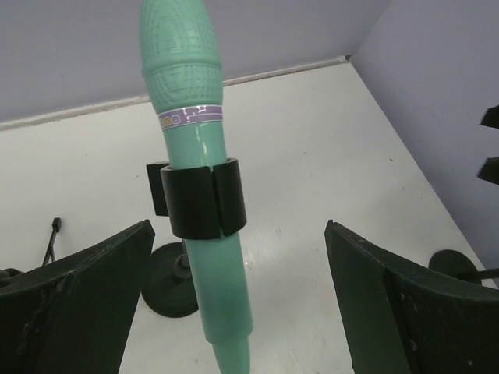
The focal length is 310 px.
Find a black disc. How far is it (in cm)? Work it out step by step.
Position in the image: (168, 292)
Edges: (157, 249), (175, 317)
Apparent size = √((175 - 157)² + (317 - 249)²) = 70 px
Physical size ≈ 10.4 cm
Depth = focal length · physical size / apparent size = 310 · 10.4 / 70 = 46.1 cm
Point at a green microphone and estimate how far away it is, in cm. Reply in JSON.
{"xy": [179, 48], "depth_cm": 15.7}
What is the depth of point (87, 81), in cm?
49.1
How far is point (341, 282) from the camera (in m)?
0.125
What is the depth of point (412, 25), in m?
0.651
